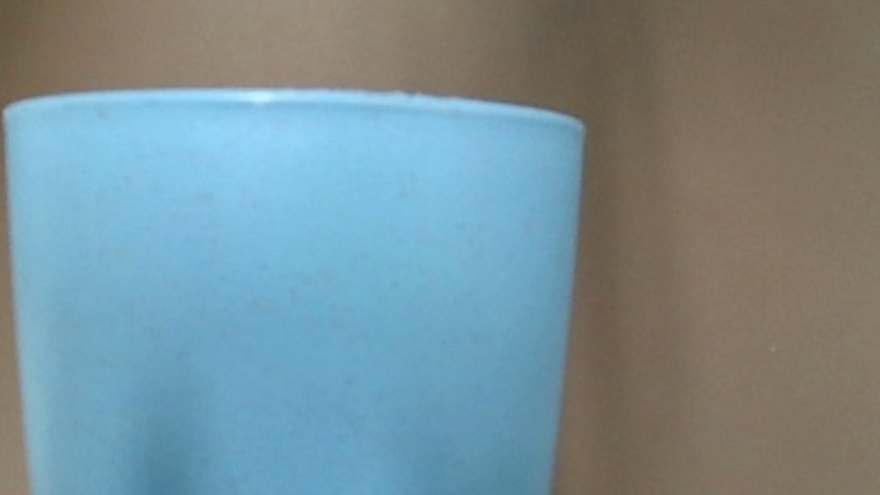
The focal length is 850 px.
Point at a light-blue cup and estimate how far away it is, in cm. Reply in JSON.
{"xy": [294, 294], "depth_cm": 8.0}
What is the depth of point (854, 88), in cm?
61.2
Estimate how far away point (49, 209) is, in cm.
8.6
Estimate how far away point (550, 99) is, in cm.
59.7
